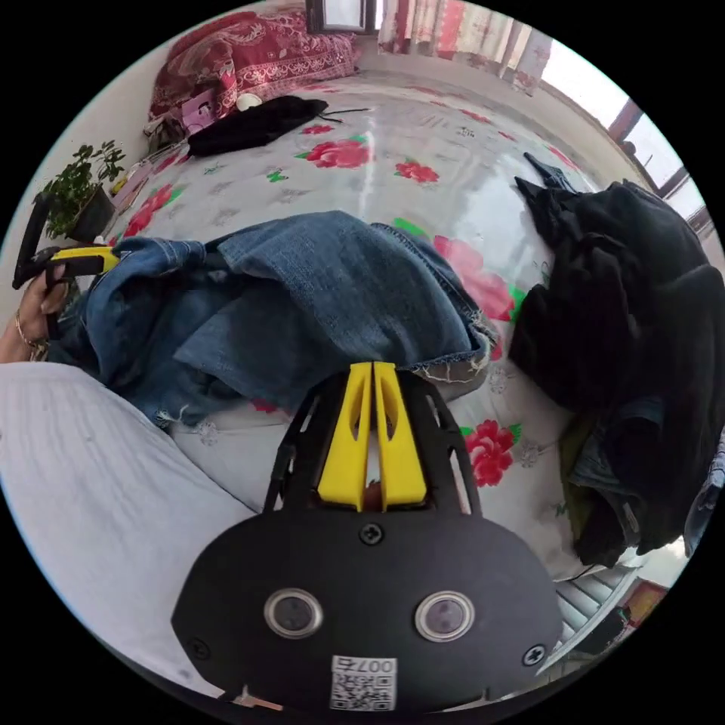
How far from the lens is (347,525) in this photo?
0.05 m

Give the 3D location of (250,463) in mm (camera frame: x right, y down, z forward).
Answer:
(-147, 125, 246)

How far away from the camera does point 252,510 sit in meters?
0.24

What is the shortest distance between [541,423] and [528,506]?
0.14 metres

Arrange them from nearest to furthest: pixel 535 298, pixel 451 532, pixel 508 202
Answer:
1. pixel 451 532
2. pixel 535 298
3. pixel 508 202

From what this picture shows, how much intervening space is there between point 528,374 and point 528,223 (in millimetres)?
365

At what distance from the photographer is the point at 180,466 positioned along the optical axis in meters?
0.24

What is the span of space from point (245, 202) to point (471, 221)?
1.461ft

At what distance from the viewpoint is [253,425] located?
252 millimetres

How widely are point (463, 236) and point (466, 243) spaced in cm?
1.7

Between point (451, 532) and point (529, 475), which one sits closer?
point (451, 532)

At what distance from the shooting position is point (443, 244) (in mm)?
294

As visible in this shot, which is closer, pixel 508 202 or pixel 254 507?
pixel 254 507

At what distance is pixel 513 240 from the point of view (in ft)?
1.00

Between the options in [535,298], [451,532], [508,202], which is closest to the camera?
[451,532]

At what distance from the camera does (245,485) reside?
24.2cm

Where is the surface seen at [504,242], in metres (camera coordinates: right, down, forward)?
(0.271, -0.238, 0.301)

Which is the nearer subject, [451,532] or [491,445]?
[451,532]

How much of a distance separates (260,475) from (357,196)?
474 mm

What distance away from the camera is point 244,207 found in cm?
30.9

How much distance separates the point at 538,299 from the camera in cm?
22.8

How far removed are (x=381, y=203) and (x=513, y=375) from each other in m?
0.36

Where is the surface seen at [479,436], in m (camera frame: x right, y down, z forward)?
(0.159, 0.090, 0.251)
